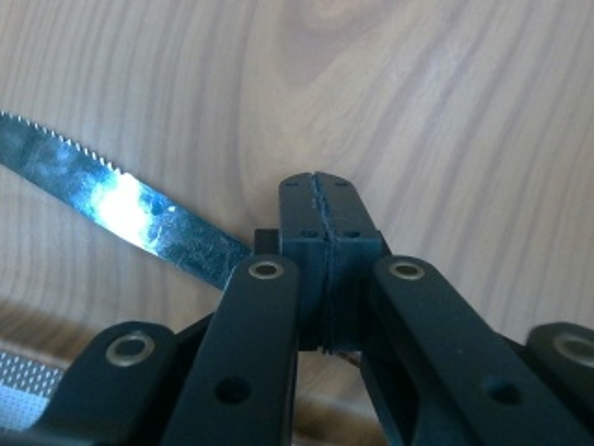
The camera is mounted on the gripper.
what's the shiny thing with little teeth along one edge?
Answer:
a serrated metal blade, like a knife
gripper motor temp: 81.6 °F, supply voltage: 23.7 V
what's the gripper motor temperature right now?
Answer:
81.6 °F
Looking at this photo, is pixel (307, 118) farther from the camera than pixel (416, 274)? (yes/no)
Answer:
Yes.
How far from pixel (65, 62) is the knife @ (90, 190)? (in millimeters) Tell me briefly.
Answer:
The vector from the knife @ (90, 190) to pixel (65, 62) has a length of 35 mm.
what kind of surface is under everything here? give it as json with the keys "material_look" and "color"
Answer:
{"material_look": "wood grain", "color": "light brown"}
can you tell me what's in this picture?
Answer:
a black robot gripper with its fingers closed is over a wood-grain surface, with a shiny serrated metal blade to the left and a bit of something mesh-like in the lower left corner.
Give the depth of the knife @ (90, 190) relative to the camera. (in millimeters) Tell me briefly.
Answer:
The z-distance from the camera to the knife @ (90, 190) is 105 mm.
